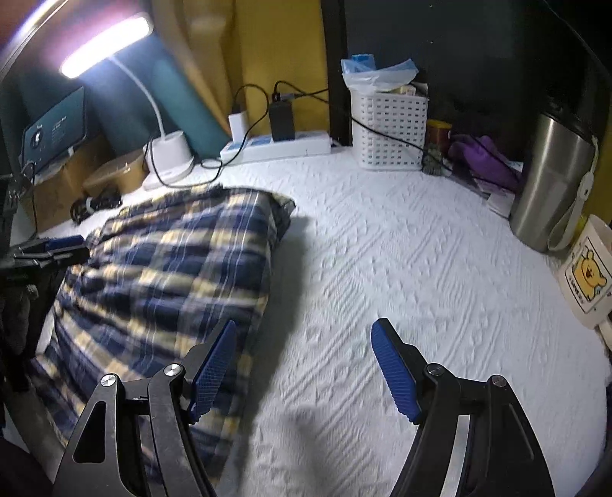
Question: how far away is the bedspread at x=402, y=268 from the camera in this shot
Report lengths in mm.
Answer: 189 mm

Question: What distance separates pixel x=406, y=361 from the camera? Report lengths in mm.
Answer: 77 mm

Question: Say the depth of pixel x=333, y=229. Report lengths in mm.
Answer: 232 mm

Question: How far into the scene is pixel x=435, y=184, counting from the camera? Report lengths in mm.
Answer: 277 mm

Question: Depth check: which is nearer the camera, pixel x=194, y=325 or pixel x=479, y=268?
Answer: pixel x=194, y=325

